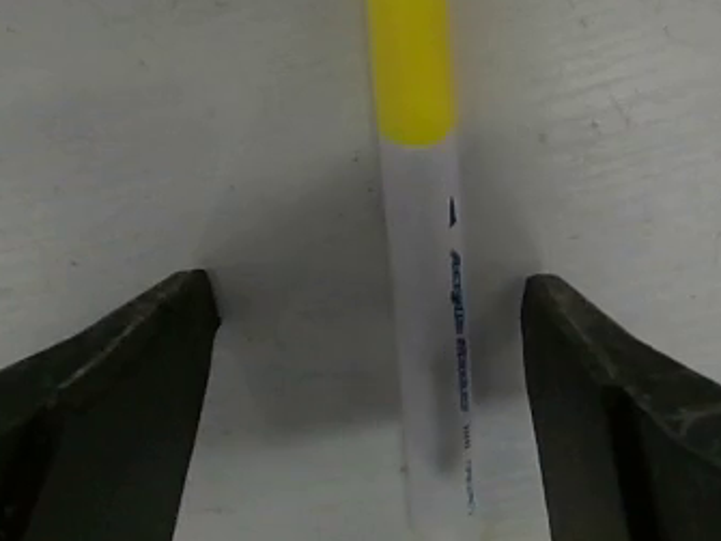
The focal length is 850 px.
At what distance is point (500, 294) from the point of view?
15.4 cm

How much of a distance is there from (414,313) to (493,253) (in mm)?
18

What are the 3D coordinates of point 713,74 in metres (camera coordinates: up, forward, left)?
(0.033, 0.136, -0.059)

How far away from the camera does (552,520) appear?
4.81 inches

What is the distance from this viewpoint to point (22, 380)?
9.7cm

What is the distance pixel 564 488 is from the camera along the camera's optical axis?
0.360 ft

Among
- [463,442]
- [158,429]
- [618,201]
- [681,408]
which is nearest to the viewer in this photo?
[681,408]

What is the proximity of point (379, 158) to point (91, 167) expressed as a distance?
4.9cm

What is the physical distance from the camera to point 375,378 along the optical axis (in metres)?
0.162

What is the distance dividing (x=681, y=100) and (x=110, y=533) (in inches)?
4.23

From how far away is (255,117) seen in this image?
0.139 metres

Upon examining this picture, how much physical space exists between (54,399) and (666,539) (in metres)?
0.061

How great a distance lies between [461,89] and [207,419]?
0.260 ft

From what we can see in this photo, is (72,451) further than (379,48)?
No

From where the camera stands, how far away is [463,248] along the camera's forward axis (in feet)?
0.492

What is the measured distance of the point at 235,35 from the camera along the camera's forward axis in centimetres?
13.3

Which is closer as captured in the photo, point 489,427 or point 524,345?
point 524,345

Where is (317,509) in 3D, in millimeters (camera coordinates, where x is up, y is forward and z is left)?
(-48, 176, 8)

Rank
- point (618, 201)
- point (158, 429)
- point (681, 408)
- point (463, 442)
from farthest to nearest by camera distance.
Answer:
point (463, 442) > point (618, 201) > point (158, 429) > point (681, 408)

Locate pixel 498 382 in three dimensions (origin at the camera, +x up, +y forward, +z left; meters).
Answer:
(-0.021, 0.162, -0.026)

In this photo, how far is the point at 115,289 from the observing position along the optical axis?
0.154 metres

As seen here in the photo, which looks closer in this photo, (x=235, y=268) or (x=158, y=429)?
(x=158, y=429)

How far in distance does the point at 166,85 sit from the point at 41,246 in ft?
0.124
